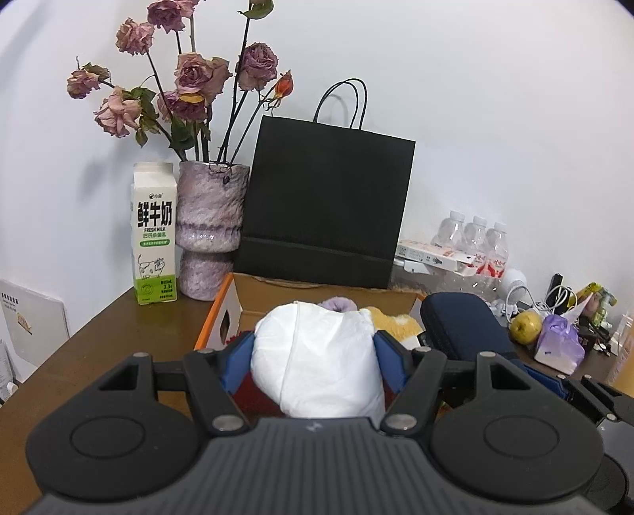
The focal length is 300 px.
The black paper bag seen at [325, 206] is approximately 0.25m in width.
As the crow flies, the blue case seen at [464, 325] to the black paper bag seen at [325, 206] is 0.32m.
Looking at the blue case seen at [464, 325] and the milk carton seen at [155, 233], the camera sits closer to the blue case.
